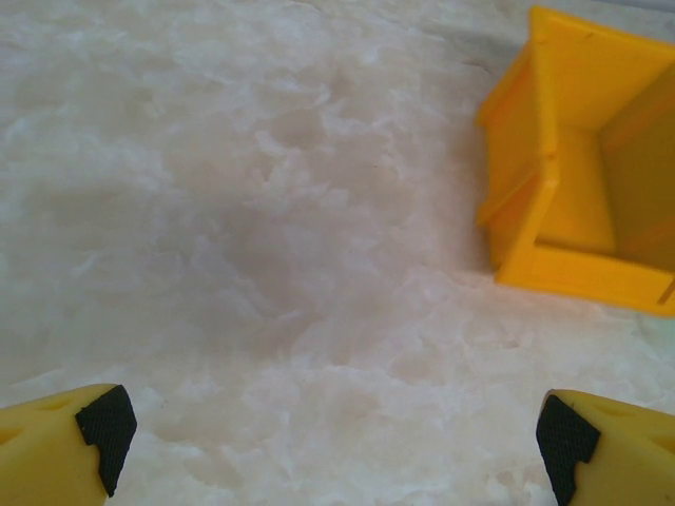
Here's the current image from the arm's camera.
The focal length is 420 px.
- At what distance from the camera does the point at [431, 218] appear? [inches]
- ~11.2 in
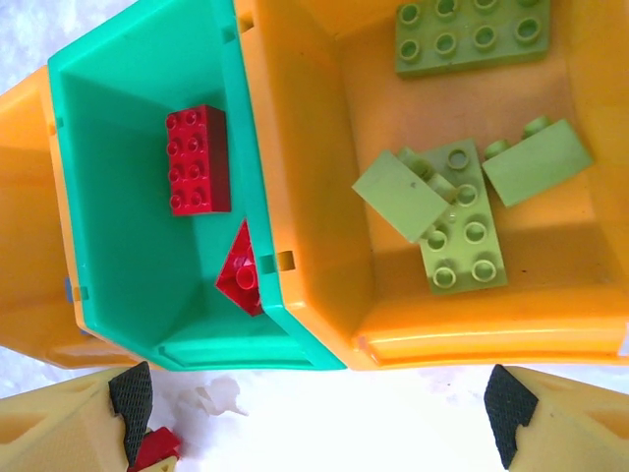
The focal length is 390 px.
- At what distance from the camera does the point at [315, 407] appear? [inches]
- ~9.0 in
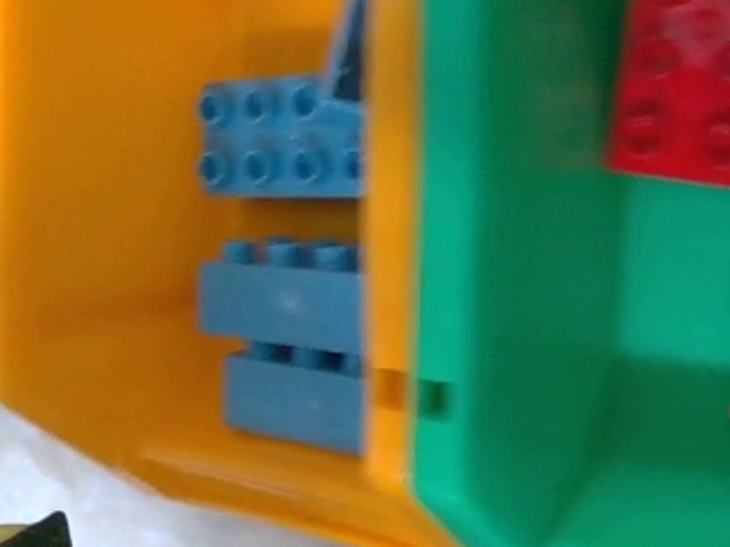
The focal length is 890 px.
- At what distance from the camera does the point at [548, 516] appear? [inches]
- ~6.9 in
